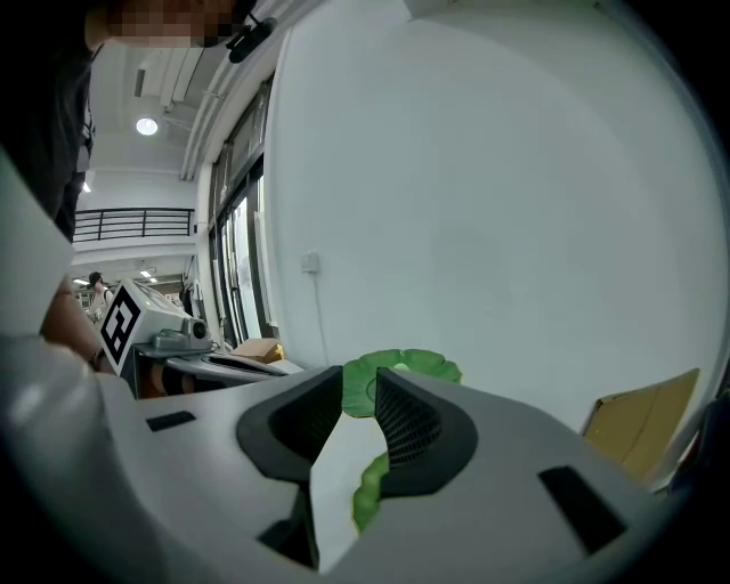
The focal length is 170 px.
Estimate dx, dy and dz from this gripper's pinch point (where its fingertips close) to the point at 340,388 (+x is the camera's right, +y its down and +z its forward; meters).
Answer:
(-0.006, 0.014, -0.003)

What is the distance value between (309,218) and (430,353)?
735 mm

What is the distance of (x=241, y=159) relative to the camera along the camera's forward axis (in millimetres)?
2301

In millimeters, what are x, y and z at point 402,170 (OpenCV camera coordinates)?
(133, -373, 485)

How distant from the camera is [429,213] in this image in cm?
46.2

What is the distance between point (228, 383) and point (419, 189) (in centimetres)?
58.7

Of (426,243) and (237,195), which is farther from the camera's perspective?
(237,195)

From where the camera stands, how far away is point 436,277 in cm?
47.7

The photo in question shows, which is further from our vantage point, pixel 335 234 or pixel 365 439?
pixel 335 234

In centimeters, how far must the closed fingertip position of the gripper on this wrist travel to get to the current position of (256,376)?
7.4

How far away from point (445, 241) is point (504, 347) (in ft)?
1.135

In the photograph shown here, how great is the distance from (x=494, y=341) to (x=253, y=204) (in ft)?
7.844

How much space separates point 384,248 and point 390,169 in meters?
0.270

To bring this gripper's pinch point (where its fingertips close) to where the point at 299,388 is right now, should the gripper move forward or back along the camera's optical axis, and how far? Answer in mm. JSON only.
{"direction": "back", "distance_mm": 31}

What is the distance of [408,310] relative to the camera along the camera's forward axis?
537mm

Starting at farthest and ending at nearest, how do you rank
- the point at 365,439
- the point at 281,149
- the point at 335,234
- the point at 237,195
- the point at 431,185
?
the point at 237,195
the point at 281,149
the point at 335,234
the point at 431,185
the point at 365,439

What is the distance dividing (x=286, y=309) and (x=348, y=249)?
1.764 ft

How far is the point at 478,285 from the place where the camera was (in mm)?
413

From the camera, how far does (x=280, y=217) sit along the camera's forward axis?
34.58 inches

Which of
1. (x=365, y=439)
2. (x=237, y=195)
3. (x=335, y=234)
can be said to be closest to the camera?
(x=365, y=439)

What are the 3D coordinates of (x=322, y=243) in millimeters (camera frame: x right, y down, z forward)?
(-167, -184, 719)

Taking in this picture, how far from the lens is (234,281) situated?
7.272 feet

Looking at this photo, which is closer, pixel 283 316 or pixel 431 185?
pixel 431 185

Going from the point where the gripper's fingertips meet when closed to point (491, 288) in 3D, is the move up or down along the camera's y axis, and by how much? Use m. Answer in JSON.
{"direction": "up", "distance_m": 0.048}

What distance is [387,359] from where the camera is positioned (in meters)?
0.271

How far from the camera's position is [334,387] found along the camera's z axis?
9.8cm

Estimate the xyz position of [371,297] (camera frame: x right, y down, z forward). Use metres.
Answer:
(0.037, 0.039, 0.613)
